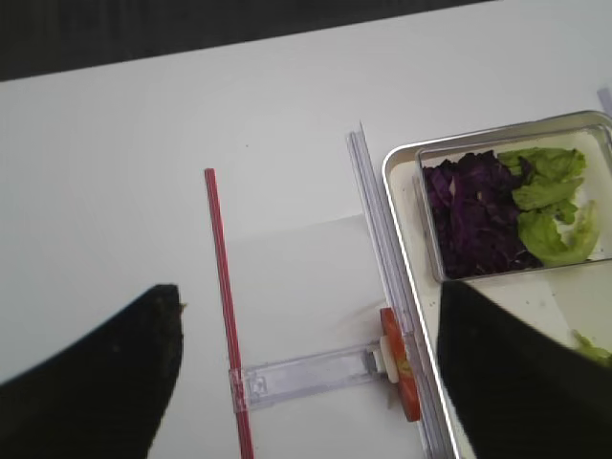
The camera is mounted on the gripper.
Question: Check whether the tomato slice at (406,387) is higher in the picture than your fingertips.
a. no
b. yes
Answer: a

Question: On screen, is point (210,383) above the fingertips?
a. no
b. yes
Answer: a

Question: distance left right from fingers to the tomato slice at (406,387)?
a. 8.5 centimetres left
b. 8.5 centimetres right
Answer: b

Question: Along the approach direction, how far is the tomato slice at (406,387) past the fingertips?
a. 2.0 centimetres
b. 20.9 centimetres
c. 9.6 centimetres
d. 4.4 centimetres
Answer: b

